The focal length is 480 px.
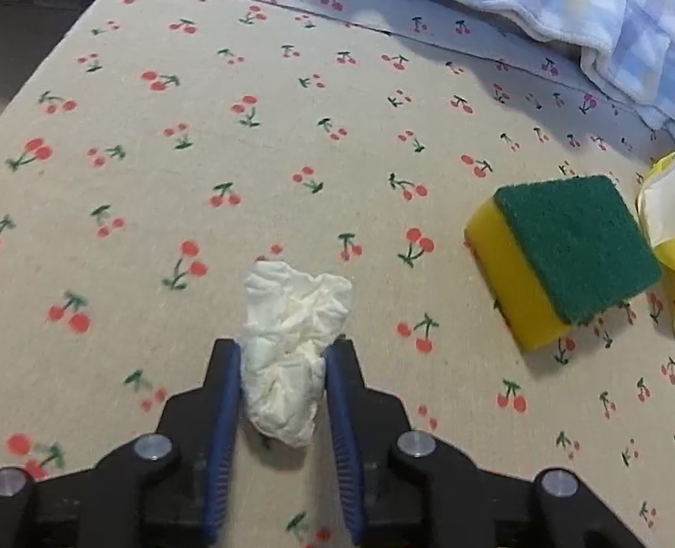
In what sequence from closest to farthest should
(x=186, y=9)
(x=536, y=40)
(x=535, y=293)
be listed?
(x=535, y=293) < (x=186, y=9) < (x=536, y=40)

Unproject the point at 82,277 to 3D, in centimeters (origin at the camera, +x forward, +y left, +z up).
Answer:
(13.4, 7.9, -0.2)

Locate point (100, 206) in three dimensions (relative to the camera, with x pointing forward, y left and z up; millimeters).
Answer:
(147, 80, 22)

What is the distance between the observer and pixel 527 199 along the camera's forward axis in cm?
17.2

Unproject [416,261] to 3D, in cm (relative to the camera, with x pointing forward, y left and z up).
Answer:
(17.9, -3.0, 0.5)

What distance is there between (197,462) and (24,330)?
0.269 feet

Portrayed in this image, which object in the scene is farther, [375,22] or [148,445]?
[375,22]

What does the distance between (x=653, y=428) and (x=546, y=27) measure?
212 mm

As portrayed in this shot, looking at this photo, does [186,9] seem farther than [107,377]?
Yes

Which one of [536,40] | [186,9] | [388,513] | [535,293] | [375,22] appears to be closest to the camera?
[388,513]

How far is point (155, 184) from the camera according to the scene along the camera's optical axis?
159 millimetres

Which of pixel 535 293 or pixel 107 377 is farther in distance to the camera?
pixel 535 293

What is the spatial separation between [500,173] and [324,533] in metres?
0.178

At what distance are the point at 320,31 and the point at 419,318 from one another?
16.6cm

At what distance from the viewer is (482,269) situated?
0.188 m

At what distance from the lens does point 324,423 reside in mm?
137

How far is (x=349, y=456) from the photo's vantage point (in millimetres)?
81

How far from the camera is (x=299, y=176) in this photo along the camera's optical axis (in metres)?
0.181

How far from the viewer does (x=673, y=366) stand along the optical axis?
202mm

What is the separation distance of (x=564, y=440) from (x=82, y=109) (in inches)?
9.01

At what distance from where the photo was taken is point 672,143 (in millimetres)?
315

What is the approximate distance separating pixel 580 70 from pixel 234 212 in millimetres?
263

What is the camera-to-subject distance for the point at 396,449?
0.078m
